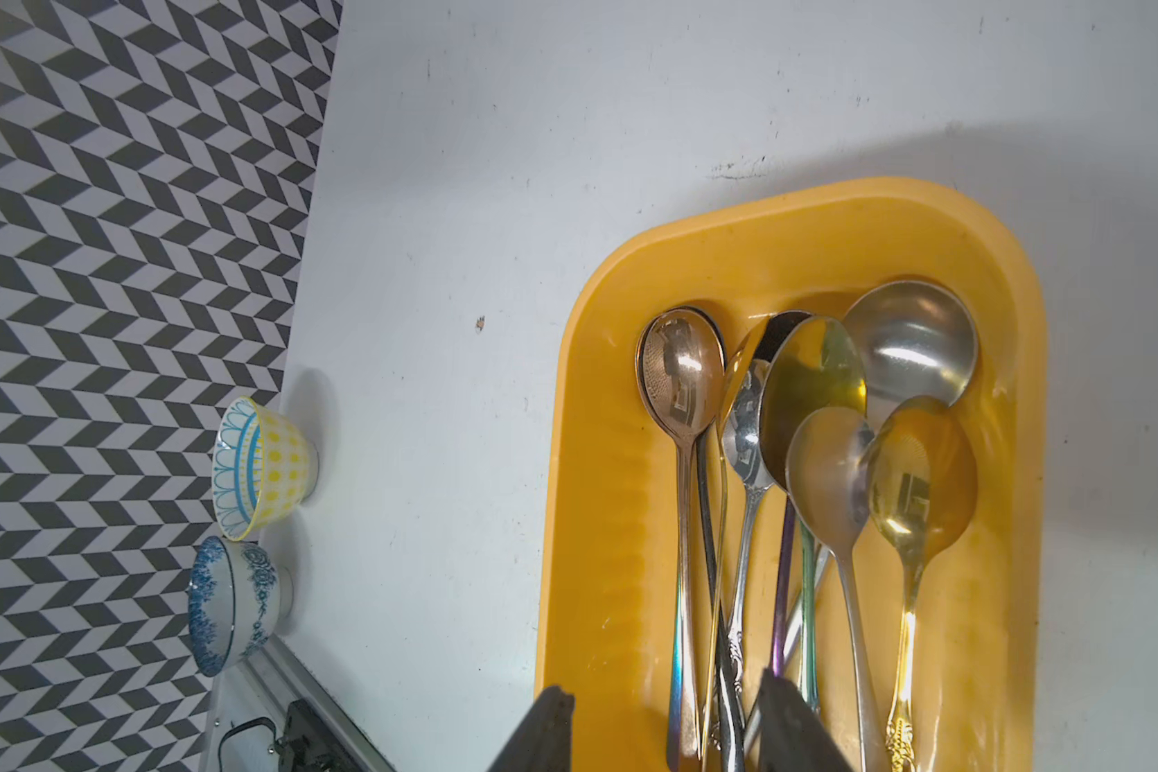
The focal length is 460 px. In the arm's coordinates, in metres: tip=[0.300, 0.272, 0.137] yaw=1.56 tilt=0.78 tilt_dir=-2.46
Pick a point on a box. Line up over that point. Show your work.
Box: at (585, 505)
Where the gripper would land: (792, 590)
Error right in the picture: about -0.074 m
Error up in the picture: about 0.032 m
Picture right, in the arm's axes = (cos(yaw), sin(yaw)) = (cos(1.56), sin(1.56)) = (0.011, 1.000)
Picture up, in the arm's axes = (-sin(yaw), cos(yaw)) = (-1.000, 0.011)
Move = error right * picture right + error up * picture up = -0.074 * (0.011, 1.000) + 0.032 * (-1.000, 0.011) = (-0.033, -0.074) m
Target = tip + move = (0.300, 0.272) + (-0.033, -0.074) = (0.267, 0.198) m
Length of the move = sqrt((-0.033)^2 + (-0.074)^2) = 0.081 m
Already lined up (within 0.02 m)? 0.081 >= 0.02, so no
